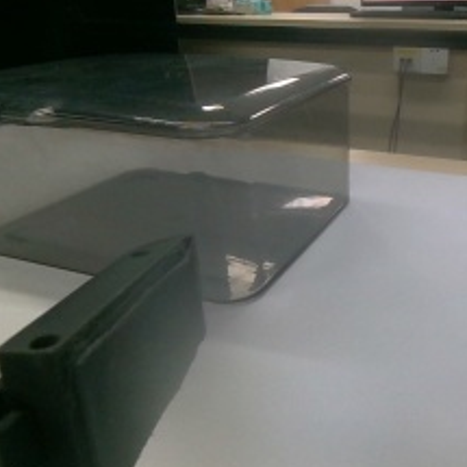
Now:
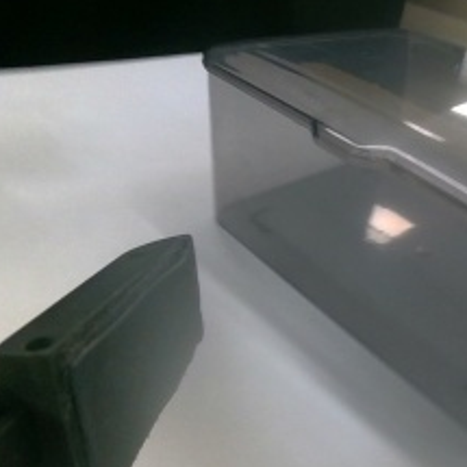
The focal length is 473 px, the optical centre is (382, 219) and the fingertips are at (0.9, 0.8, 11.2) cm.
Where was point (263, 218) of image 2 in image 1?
[19, 233]
